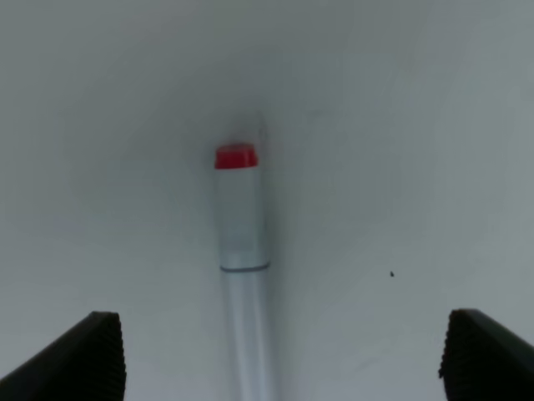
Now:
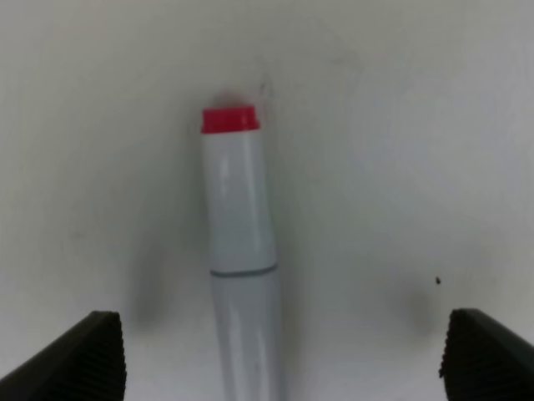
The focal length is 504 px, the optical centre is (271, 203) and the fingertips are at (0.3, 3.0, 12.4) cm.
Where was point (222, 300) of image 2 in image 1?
[228, 289]
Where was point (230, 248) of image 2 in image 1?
[233, 251]
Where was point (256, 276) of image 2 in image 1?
[255, 271]
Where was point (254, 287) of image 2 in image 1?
[254, 280]
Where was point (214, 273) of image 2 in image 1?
[222, 268]
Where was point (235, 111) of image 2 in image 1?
[240, 152]
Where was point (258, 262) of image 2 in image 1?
[256, 261]
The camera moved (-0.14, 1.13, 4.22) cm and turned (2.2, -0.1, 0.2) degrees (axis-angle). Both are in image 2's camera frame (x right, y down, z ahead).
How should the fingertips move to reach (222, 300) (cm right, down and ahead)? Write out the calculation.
Same point in image 1: (228, 289)
Lens distortion: small
Corrected for the turn = (228, 289) rotated by (-2.2, 0.1, -0.2) degrees = (229, 309)
Shift in y = 309 - 300 = 9 px, too small to triangulate
Depth by eye ~ 12.5 cm
Right of the camera = (x - centre x) * depth / focal length = (222 - 271) * 12.5 / 504 = -1.2 cm
Down from the camera = (y - centre y) * depth / focal length = (300 - 203) * 12.5 / 504 = 2.4 cm
Offset = (right, down, depth) - fingertips = (-1.2, 2.4, 12.5) - (0.3, 3.0, 12.4) = (-1.5, -0.6, 0.1) cm
Would closing now pinch that exact spot? yes
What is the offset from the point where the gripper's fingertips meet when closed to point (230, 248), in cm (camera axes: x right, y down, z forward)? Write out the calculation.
Same point in image 1: (233, 251)
Lens distortion: small
Corrected for the turn = (233, 251) rotated by (-2.2, 0.1, -0.2) degrees = (234, 271)
Shift in y = 271 - 248 = 23 px
Pixels from centre = 271 - 203 = 68 px
Depth = (focal length * move down - pixels from centre * move ahead) / shift = (504 * 1.13 - 68 * 4.22) / 23 = (569.52 - 286.96) / 23 = 282.56 / 23 = 12.3 cm
Right of the camera = (x - centre x) * depth / focal length = (230 - 271) * 12.3 / 504 = -1.0 cm
Down from the camera = (y - centre y) * depth / focal length = (248 - 203) * 12.3 / 504 = 1.1 cm
Offset = (right, down, depth) - fingertips = (-1.0, 1.1, 12.3) - (0.3, 3.0, 12.4) = (-1.3, -1.9, -0.1) cm
Would closing now pinch that exact spot? no
